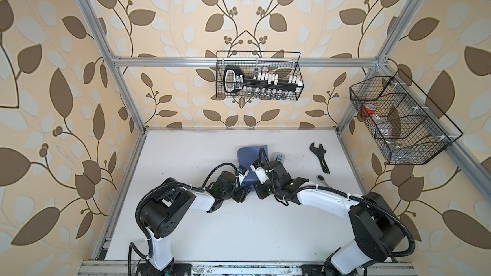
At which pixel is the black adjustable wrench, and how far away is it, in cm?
(320, 151), 110.7 cm
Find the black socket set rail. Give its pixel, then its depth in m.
(235, 80), 0.851 m
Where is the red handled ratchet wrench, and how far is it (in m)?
(319, 177), 1.003 m
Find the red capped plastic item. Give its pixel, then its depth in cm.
(368, 107), 89.5 cm
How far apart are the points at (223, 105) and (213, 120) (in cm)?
12.1
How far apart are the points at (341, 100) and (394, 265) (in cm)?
77.2
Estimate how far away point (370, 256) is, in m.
0.477
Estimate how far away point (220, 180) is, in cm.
75.9
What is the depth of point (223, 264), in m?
0.785
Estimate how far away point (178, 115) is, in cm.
119.0
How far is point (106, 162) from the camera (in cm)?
93.8
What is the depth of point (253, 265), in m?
0.783
